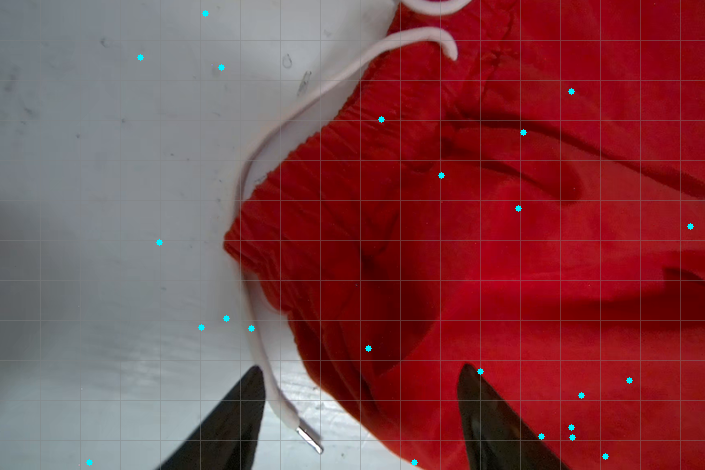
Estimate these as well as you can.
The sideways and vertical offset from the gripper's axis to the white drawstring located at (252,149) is 43 mm left and 61 mm up.
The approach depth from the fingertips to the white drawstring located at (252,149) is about 55 mm.
